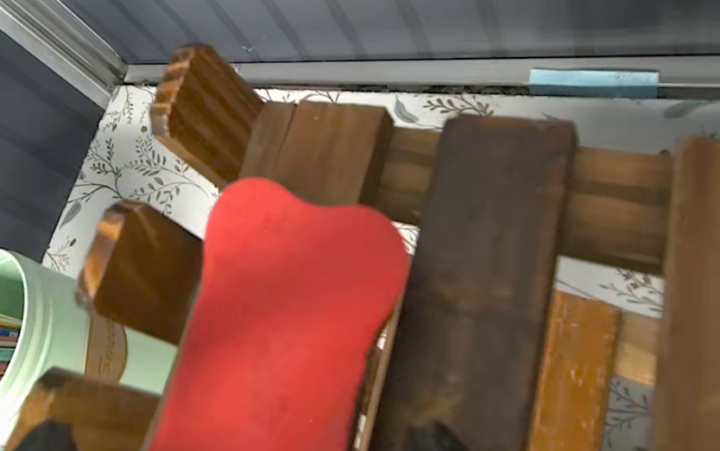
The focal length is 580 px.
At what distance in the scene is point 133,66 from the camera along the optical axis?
1.979 ft

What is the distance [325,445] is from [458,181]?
5.0cm

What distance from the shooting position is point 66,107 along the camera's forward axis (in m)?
0.587

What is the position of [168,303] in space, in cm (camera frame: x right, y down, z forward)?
(-4.2, 1.6, 12.5)

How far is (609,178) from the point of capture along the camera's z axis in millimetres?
114

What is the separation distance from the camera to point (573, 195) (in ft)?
0.375

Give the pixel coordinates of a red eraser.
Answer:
[274,376]

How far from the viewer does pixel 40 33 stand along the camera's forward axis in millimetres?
520

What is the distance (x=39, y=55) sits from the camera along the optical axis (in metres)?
0.535

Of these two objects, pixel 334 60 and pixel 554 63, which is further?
pixel 334 60

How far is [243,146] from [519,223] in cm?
6.3

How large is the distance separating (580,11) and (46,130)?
50.8 centimetres

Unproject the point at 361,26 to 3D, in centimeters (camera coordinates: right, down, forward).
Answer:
(0.0, -14.7, 44.9)

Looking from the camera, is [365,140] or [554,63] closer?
[365,140]

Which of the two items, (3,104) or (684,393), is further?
(3,104)

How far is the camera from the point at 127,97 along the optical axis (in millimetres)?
585

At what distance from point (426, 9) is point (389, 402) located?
0.358 m

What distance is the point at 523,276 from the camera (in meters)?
0.106
